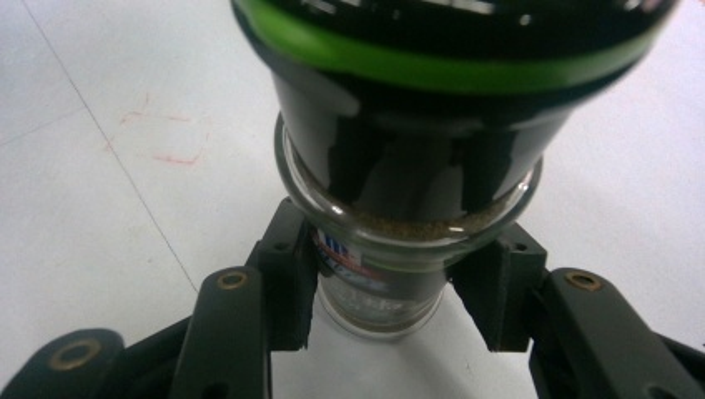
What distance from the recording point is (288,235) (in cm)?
7.2

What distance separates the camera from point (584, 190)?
0.14m

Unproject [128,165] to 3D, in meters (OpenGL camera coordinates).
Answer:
(-0.093, 0.014, -0.150)

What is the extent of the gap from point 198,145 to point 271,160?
3.4 cm

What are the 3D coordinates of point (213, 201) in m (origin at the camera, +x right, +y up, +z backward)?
(-0.054, -0.001, -0.141)

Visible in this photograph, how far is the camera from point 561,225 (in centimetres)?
13.5

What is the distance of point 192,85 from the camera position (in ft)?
0.57

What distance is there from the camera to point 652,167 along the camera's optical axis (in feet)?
0.49

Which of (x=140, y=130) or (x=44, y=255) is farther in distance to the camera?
(x=140, y=130)

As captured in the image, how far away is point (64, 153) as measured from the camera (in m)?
0.15

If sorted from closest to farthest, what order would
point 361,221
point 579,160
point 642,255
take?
point 361,221 → point 642,255 → point 579,160

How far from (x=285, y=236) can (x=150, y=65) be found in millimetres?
160

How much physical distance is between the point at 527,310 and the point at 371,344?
58 millimetres

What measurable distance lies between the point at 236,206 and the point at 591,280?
11.6 cm

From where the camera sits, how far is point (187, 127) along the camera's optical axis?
16.1 centimetres

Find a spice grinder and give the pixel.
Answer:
[391, 250]

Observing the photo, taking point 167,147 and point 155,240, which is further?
point 167,147

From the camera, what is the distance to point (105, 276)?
0.13 meters
